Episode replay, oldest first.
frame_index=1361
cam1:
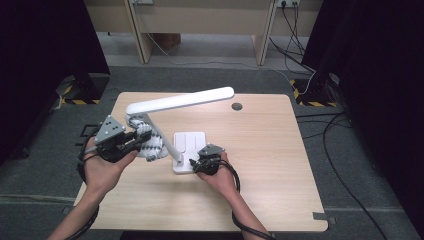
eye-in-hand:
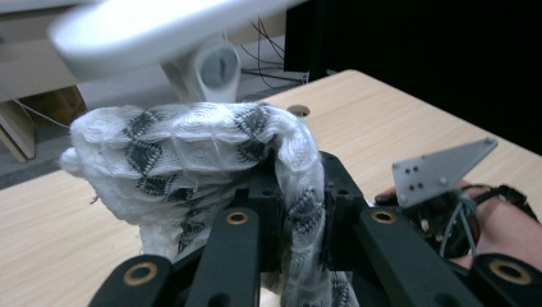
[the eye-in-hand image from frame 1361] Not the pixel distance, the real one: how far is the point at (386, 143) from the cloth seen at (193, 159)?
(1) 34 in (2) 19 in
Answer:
2
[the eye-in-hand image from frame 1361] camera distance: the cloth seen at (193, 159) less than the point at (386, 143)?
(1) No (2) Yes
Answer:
2
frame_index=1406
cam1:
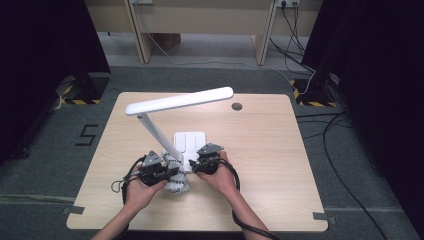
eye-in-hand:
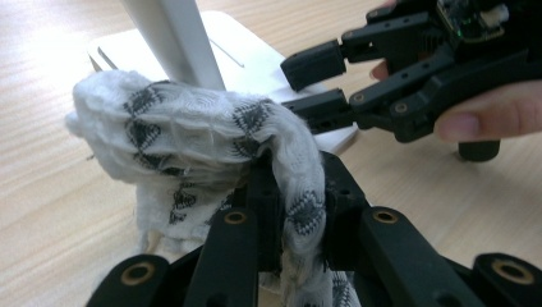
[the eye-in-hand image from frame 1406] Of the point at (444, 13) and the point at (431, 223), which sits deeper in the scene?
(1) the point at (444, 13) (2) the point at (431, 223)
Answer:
2
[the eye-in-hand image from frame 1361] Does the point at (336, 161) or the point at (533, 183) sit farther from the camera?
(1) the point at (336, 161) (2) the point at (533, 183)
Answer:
2
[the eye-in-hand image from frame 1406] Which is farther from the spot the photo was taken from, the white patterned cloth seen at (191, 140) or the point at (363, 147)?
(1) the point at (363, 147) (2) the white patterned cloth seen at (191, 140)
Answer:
1
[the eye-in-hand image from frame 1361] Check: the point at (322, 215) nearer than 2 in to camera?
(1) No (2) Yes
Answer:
1
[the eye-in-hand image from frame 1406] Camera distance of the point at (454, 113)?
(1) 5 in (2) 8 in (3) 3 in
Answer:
1
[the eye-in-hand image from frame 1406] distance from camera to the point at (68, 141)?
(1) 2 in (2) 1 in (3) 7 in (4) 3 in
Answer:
3
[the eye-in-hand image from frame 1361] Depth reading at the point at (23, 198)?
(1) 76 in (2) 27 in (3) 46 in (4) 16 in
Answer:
4
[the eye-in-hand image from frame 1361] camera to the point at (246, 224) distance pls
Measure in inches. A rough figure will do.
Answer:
3 in.
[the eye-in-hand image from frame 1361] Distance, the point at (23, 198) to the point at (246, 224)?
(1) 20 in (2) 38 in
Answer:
1
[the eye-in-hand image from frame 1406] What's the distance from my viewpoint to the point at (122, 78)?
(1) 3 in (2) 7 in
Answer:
1
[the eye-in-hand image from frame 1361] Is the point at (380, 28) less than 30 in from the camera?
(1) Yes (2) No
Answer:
2
